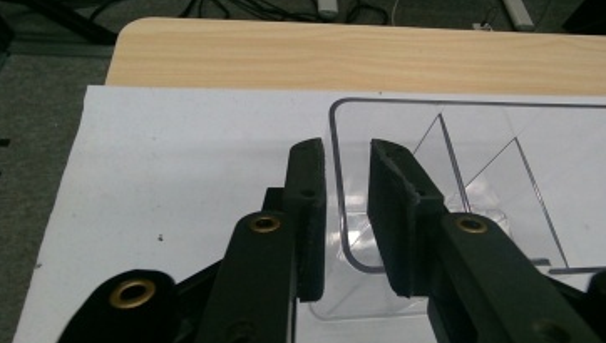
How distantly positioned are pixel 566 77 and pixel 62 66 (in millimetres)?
1172

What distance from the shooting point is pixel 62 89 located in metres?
0.99

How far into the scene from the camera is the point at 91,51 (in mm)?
1065

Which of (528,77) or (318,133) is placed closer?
(318,133)

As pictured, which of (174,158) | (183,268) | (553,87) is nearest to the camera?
(183,268)

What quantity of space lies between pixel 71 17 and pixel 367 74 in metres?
1.01

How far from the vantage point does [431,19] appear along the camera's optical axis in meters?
1.28

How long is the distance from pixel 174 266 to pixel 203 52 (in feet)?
0.57

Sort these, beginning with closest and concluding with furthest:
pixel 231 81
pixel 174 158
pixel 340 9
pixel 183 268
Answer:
1. pixel 183 268
2. pixel 174 158
3. pixel 231 81
4. pixel 340 9

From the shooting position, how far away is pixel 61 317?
17.8 cm

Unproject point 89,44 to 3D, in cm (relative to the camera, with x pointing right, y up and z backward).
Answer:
(-61.7, 36.9, -107.4)

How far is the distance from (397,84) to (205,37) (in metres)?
0.16

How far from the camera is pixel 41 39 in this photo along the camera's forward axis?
41.99 inches

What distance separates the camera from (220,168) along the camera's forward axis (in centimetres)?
22.3

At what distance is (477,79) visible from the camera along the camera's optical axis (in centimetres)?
29.8

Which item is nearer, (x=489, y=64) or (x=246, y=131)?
(x=246, y=131)

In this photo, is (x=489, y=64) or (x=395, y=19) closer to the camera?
(x=489, y=64)

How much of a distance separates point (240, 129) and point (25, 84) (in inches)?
41.05

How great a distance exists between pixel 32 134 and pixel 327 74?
92.9 cm

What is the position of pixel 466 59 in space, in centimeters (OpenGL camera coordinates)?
(14.3, 9.8, -30.9)

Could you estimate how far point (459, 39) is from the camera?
0.32 metres

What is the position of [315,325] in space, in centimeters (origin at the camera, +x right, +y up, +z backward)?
(0.7, -7.7, -18.3)

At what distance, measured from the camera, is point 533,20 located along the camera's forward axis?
4.243 ft
